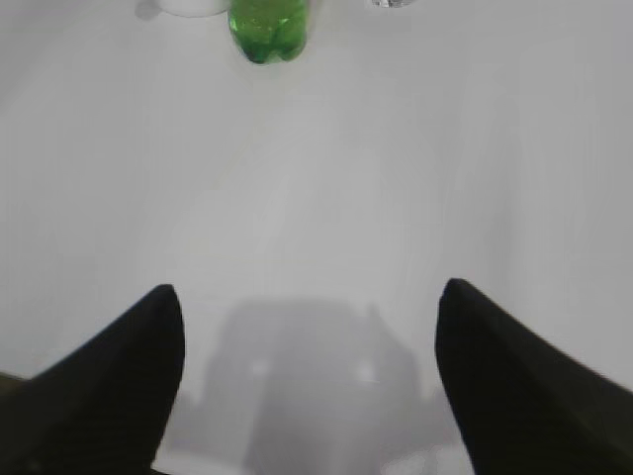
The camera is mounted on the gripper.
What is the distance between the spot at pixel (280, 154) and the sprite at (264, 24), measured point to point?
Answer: 9.5 centimeters
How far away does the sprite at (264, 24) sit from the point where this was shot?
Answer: 33.8 centimeters
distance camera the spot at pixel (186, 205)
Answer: 30.1 centimeters
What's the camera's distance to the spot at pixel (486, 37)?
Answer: 37.8 centimeters
